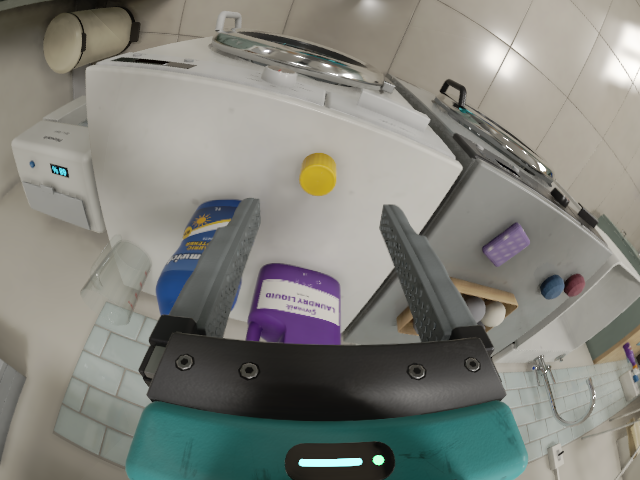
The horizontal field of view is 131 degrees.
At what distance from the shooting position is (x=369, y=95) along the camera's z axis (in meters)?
0.38

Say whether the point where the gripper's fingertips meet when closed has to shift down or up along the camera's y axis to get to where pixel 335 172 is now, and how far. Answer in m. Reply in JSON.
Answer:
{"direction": "up", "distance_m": 0.072}

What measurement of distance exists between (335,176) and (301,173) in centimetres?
4.4

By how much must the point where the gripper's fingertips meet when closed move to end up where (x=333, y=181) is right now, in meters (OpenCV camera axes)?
(0.017, -0.060, 0.190)

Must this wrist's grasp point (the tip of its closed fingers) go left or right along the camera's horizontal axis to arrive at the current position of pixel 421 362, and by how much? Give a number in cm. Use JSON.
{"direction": "right", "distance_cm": 2.3}

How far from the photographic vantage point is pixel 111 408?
1.381ft

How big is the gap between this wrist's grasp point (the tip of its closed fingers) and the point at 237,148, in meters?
0.26

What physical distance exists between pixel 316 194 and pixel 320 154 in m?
0.05

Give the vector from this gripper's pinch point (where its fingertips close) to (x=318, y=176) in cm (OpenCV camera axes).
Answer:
(-0.3, -6.5, 18.6)

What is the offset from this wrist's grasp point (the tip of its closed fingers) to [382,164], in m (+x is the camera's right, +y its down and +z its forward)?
(0.086, -0.089, 0.208)

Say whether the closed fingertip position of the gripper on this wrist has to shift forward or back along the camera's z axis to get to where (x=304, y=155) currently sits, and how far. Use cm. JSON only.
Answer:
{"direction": "forward", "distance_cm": 20.4}

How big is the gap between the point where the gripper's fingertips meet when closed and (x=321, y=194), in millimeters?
209

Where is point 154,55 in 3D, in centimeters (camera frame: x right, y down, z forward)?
(-28.2, -31.4, 34.7)

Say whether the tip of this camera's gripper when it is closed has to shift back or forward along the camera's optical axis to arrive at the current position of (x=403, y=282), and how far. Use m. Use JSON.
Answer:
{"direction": "back", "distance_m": 0.047}

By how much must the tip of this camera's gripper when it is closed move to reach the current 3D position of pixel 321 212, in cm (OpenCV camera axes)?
(0.2, -2.7, 27.0)

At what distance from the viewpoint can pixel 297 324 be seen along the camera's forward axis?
0.43m

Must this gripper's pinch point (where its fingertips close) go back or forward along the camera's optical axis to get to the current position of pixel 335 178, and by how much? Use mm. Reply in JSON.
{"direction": "forward", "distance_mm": 187}

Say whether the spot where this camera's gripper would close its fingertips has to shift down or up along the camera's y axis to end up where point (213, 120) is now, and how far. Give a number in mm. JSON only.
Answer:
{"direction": "up", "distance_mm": 145}

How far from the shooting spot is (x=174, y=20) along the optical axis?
2.675 feet

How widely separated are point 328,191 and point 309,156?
5.4 cm
